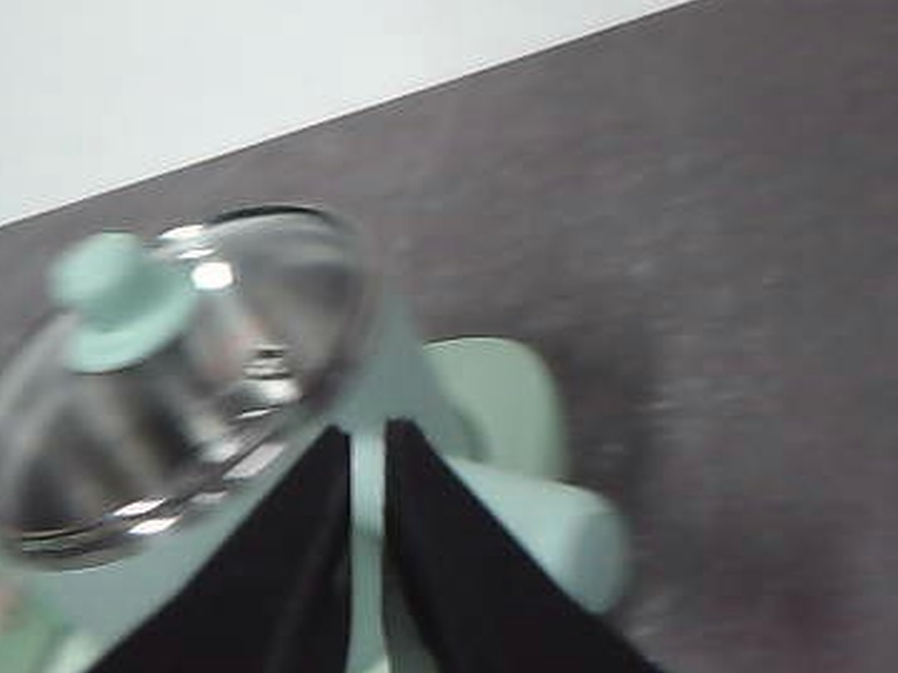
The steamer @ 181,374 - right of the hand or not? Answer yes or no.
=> No.
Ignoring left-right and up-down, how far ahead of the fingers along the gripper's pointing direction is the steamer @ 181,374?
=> About 24.5 cm along the axis.
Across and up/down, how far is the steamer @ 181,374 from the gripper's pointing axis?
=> You'd move 6.5 cm left and 13.3 cm down.
